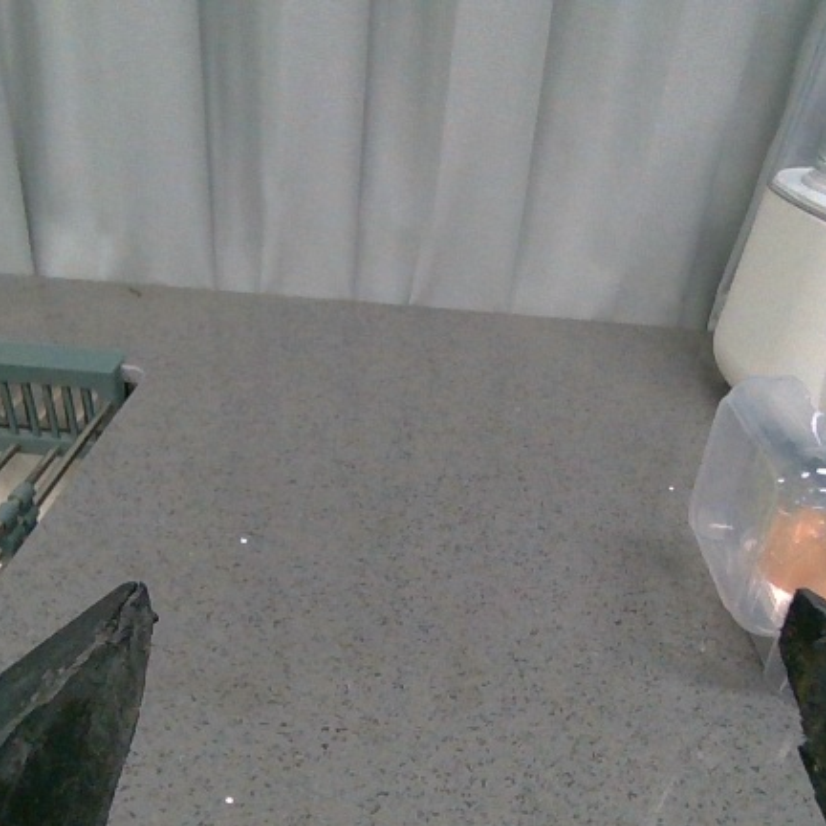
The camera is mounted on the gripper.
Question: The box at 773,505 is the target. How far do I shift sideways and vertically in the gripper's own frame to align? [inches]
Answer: Right 6.3in; down 4.5in.

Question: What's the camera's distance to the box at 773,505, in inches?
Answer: Approx. 13.3in.

